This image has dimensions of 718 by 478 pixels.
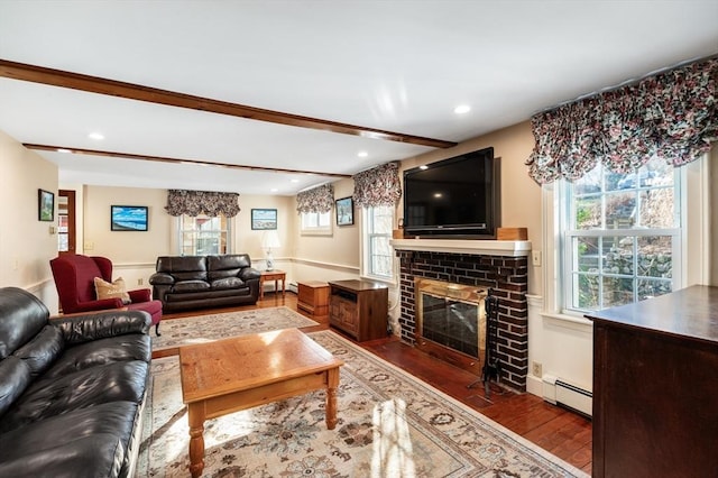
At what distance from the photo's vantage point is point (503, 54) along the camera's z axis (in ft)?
5.63

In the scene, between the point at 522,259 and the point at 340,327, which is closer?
the point at 522,259

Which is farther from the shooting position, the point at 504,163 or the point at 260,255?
the point at 260,255

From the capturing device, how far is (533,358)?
2.71 meters

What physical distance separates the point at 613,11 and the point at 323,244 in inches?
210

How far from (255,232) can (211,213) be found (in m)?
1.03

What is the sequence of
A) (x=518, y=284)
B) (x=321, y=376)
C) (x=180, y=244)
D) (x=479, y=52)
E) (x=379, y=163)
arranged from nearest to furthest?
(x=479, y=52), (x=321, y=376), (x=518, y=284), (x=379, y=163), (x=180, y=244)

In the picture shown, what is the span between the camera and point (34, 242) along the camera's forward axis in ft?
11.7

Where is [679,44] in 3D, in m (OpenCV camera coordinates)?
(1.55, -0.94, 1.63)

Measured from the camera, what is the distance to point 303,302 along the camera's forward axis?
563 centimetres

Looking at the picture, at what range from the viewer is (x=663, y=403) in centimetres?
112

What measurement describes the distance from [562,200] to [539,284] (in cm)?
68

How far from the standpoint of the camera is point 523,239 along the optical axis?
275cm

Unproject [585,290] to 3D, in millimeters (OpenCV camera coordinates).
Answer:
(1677, 379, 2506)

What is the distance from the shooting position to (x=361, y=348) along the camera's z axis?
3740 mm

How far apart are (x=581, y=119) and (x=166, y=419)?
3.47 meters

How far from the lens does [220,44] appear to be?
1.62m

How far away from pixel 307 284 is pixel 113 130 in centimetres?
337

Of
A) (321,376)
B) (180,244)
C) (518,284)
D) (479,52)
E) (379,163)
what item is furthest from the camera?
(180,244)

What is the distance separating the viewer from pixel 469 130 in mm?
2977

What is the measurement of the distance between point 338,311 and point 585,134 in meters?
3.30

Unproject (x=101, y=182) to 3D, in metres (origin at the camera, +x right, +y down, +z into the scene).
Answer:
(-4.35, -0.96, 5.70)

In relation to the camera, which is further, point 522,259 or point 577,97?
point 522,259
